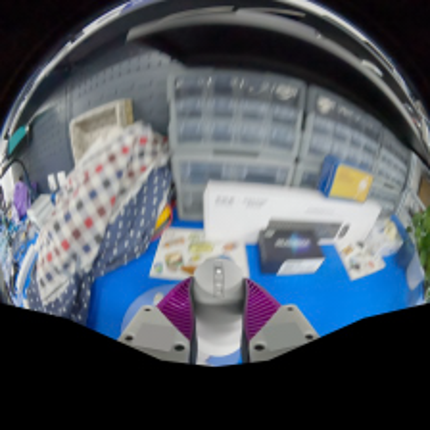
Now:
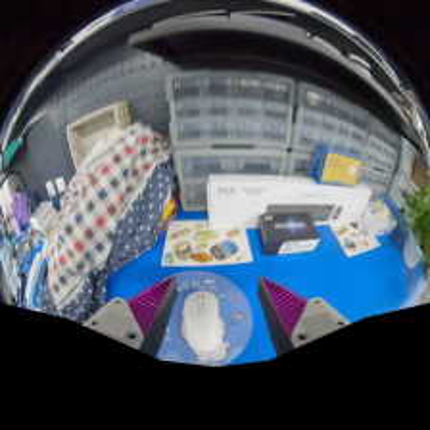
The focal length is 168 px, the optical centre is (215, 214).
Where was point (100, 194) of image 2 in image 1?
[91, 194]
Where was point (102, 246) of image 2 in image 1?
[89, 248]
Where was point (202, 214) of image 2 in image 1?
[199, 223]
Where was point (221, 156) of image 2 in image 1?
[223, 163]
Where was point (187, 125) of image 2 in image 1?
[187, 127]
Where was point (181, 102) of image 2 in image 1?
[182, 103]
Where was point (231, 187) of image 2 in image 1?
[230, 196]
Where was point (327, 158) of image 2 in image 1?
[337, 171]
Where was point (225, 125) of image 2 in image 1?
[228, 130]
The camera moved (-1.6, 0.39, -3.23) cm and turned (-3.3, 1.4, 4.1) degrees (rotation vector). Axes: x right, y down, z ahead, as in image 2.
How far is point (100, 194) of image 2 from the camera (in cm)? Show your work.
In image 1: (91, 194)
Lens distortion: too large to triangulate
Depth by eye ≈ 28.1 cm
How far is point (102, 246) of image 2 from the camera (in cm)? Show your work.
In image 1: (89, 248)
Lens distortion: too large to triangulate
Depth by eye ≈ 29.3 cm
